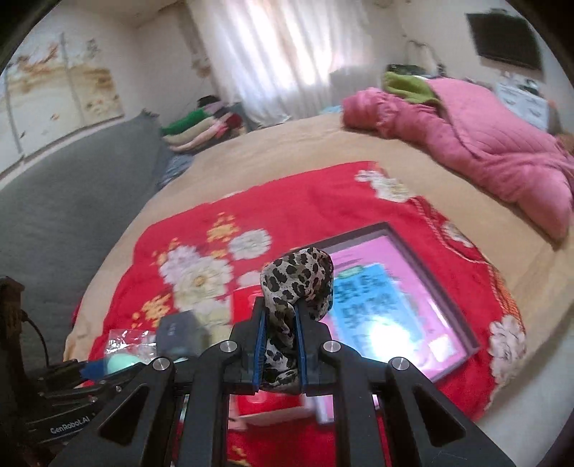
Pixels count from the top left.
**Which one is closer up, the spot at pixel (296, 253) or the curtain @ (287, 54)?
[A] the spot at pixel (296, 253)
[B] the curtain @ (287, 54)**
[A]

**How far from the curtain @ (287, 54) is the spot at pixel (287, 382)?
[A] 298.9 cm
[B] 590.6 cm
[C] 151.3 cm**
[A]

**What's the camera's distance to the spot at pixel (291, 133)?
[A] 372.4 cm
[B] 219.2 cm
[C] 632.7 cm
[D] 129.0 cm**
[D]

**distance camera the spot at pixel (165, 160)
[A] 149.0 cm
[B] 274.8 cm**
[A]

**Please report the distance between the lens and the spot at pixel (457, 186).
[A] 22.8 cm
[B] 100.6 cm
[C] 47.9 cm**
[C]

